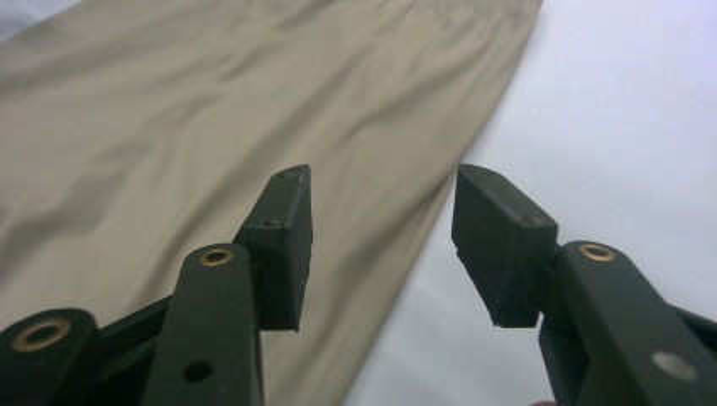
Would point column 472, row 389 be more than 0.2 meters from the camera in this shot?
No.
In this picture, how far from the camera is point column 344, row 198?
0.168 meters.
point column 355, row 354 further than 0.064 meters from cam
Yes.
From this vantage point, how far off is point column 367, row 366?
0.130 meters.
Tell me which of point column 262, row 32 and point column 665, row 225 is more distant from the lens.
Point column 262, row 32.
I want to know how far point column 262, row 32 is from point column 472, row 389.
0.233 meters.
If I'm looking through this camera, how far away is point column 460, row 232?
0.102 meters.
